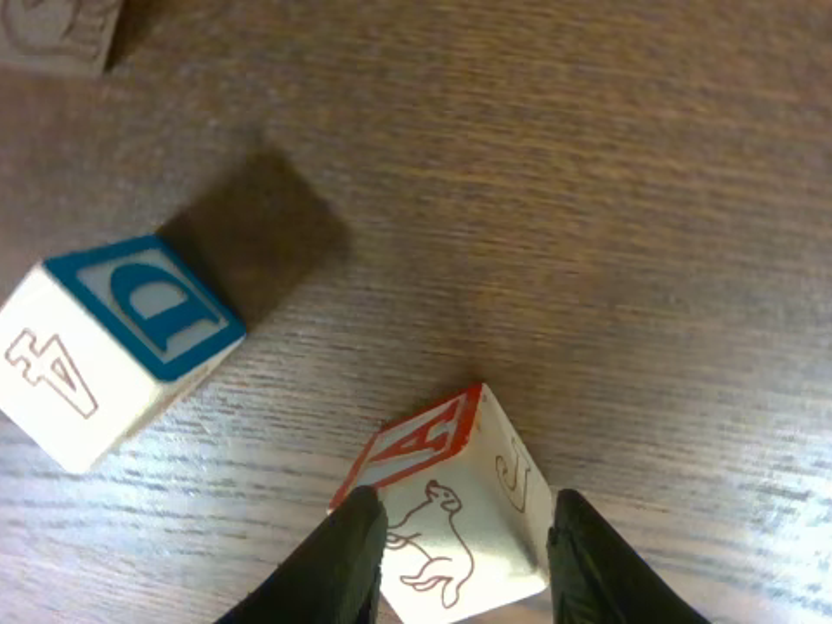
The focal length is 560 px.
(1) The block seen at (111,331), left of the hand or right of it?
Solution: With the gripper as reference, the block seen at (111,331) sits to the left.
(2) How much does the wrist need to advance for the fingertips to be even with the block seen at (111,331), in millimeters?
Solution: To be level with the block seen at (111,331), the gripper must still advance 14 mm.
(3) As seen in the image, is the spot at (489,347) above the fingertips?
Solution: Yes.
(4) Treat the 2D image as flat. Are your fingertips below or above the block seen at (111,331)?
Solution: The fingertips appear below the block seen at (111,331) in the 2D image.
